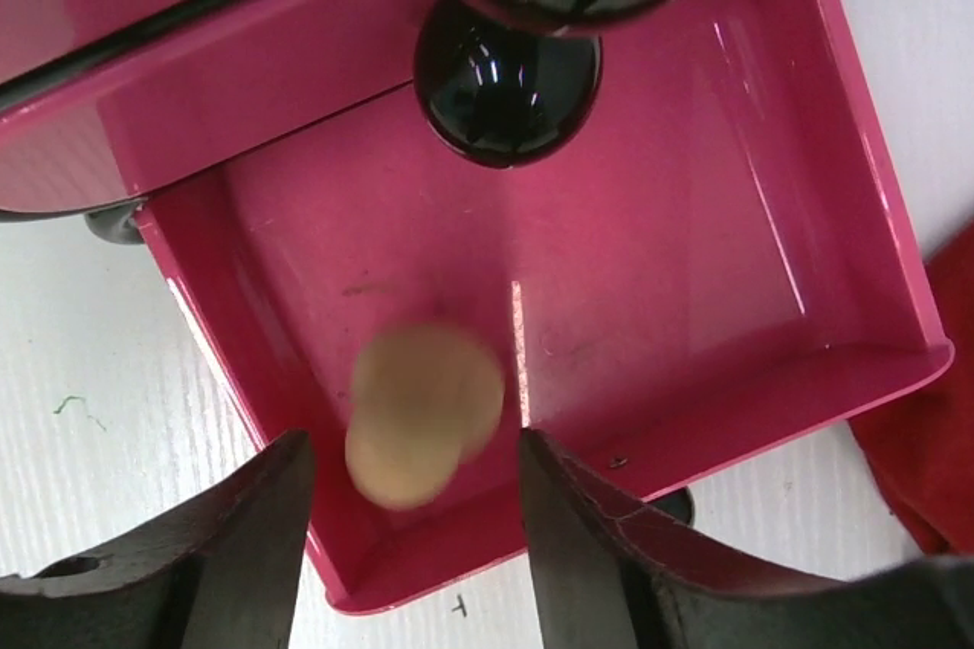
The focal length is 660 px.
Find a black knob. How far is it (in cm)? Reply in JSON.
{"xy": [504, 83], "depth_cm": 10.0}
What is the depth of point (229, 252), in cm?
18.6
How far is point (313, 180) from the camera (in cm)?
19.0
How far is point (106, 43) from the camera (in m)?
0.080
